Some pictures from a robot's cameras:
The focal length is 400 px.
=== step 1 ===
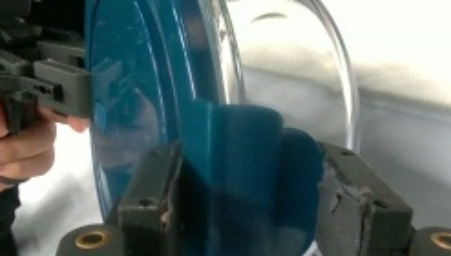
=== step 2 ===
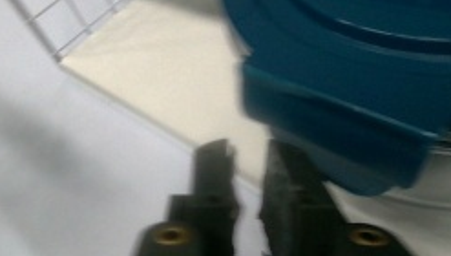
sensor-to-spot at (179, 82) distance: 21 centimetres
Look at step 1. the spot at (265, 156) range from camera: 9 centimetres
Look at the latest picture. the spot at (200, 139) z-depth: 19 centimetres
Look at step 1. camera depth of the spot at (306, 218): 10 centimetres
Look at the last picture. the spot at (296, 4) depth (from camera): 13 centimetres
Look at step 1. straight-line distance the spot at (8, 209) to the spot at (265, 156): 36 centimetres
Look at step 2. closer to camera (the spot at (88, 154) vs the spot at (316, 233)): The spot at (316, 233)
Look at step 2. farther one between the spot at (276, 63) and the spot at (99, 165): The spot at (99, 165)
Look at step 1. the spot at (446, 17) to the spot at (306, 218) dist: 17 centimetres
